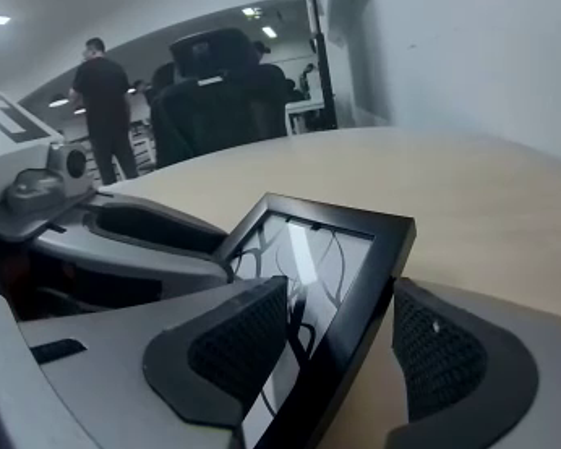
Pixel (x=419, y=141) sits 41.3 cm from the camera.
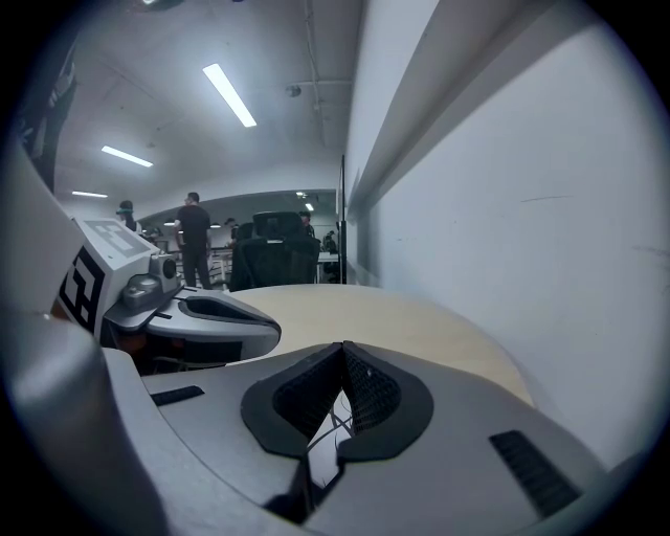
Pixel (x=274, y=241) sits 84.3 cm from the camera.
